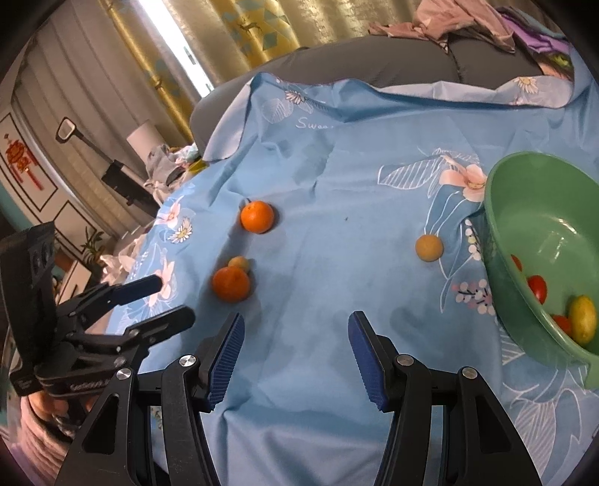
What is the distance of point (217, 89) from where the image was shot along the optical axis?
54.5 cm

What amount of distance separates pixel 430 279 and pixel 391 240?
0.202 ft

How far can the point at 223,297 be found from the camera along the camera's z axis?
243mm

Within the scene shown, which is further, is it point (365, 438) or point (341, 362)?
point (341, 362)

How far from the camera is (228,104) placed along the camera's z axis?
1.662ft

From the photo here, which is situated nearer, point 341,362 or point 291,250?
point 341,362

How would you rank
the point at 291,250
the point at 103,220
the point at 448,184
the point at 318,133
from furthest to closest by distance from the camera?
the point at 103,220 > the point at 318,133 > the point at 291,250 > the point at 448,184

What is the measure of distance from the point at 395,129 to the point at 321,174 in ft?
0.641

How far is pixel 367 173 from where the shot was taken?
26.6 centimetres

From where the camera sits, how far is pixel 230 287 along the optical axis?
23.6 cm

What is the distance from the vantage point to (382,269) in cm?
21.4

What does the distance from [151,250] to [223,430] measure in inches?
15.44

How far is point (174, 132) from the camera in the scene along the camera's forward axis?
1010 mm

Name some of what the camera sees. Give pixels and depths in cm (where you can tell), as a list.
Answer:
- lemon (582, 318)
- small tan fruit (429, 247): 18.6 cm
- green bowl (502, 261)
- small yellowish fruit (239, 262): 26.8 cm

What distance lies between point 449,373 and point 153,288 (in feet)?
0.789

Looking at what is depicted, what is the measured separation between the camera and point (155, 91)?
0.784m

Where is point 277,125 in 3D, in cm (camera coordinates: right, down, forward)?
(-4.9, -30.8, 47.7)

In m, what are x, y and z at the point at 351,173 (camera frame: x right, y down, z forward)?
(0.068, -0.108, 0.279)
